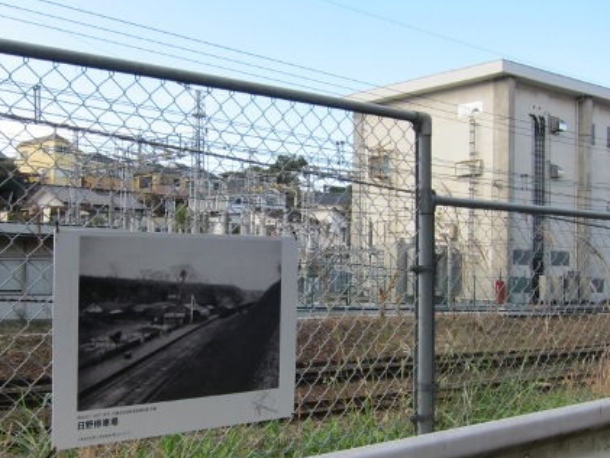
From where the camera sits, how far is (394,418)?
166 inches

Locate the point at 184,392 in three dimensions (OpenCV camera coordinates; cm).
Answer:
(-39, 53, 256)

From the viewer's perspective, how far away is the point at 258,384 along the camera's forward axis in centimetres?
278

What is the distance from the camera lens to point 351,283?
3279mm

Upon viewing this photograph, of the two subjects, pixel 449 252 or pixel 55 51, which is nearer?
pixel 55 51

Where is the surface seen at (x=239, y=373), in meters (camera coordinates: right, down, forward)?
(-0.23, 0.50, 2.72)

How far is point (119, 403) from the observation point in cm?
242

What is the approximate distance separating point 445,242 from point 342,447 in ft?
3.63

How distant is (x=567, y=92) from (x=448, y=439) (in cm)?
3416

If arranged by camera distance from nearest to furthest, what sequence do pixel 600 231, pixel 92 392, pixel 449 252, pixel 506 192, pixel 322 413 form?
pixel 92 392, pixel 449 252, pixel 600 231, pixel 322 413, pixel 506 192

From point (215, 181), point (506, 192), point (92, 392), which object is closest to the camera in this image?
point (92, 392)

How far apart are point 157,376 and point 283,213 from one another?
81 centimetres

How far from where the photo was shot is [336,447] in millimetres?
3752

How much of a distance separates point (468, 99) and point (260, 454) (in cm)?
3143

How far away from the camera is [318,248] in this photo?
10.2 feet

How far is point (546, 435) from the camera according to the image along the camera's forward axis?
2.92 metres

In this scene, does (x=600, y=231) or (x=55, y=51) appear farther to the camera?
(x=600, y=231)

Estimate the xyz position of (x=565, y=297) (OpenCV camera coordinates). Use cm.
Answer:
(155, 41, 476)

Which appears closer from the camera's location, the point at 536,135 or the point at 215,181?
the point at 215,181

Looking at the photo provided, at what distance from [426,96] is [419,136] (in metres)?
32.6

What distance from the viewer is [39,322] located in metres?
2.76

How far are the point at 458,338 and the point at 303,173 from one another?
7.34 feet

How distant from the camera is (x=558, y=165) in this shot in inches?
1336
